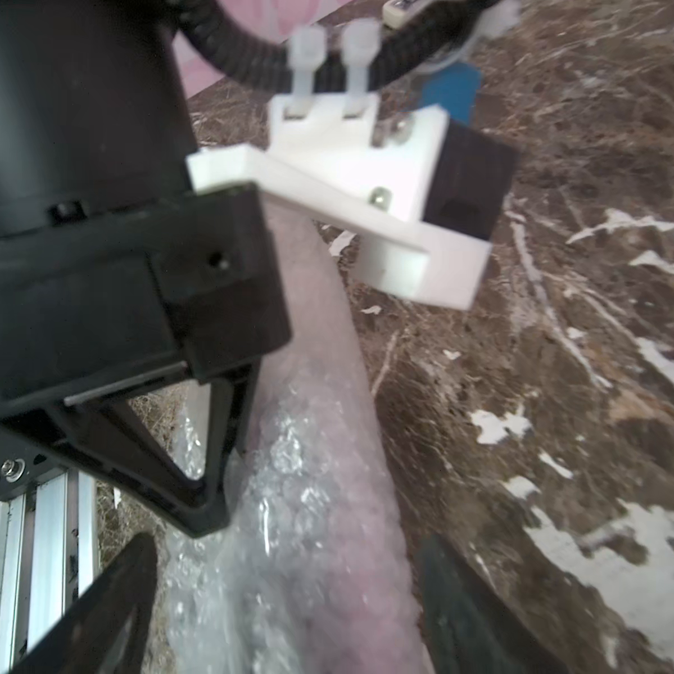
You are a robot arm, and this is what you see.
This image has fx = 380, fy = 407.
[request] How far does the camera sit from the bubble wrap seen at [308, 512]? (Unit: mm)
[reply] 113
[request] lateral delta fingertips to the bubble wrap seen at [308, 512]
(Unit: mm) Count left as positive.
[reply] -7
